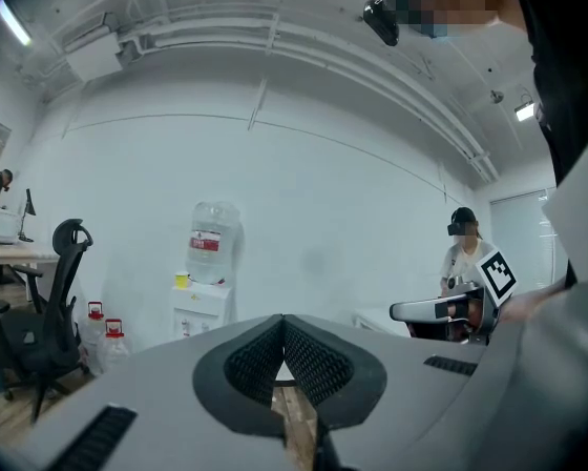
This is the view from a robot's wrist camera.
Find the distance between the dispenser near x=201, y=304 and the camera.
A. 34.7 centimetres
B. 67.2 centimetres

B

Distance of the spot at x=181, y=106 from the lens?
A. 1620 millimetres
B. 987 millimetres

B

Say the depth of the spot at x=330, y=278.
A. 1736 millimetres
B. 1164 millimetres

B

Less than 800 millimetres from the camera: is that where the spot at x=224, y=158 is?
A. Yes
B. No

B

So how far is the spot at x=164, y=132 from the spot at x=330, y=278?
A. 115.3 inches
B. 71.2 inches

B

